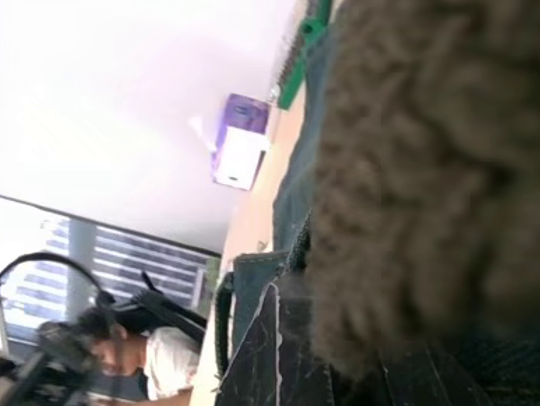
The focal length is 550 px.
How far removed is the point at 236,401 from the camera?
0.212ft

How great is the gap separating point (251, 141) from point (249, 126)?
24mm

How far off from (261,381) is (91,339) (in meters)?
0.244

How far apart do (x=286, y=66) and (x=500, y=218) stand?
62.7cm

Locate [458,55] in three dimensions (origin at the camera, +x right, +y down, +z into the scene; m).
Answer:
(0.020, -0.015, 0.057)

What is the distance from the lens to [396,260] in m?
0.060

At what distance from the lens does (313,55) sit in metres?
0.488

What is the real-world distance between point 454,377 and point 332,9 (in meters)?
0.580

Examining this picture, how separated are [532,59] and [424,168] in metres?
0.015

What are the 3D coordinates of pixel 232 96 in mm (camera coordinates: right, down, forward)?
(-55, -156, 833)

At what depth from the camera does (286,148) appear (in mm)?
630

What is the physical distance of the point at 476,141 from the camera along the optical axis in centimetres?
5.5

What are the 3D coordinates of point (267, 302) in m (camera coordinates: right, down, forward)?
(0.000, 0.014, 0.079)

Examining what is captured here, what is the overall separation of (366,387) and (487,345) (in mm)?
35

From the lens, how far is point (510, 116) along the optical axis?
5.2 cm

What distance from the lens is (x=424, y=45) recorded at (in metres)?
0.061

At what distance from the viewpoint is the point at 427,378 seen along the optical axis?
66 millimetres

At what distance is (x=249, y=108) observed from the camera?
0.817 meters
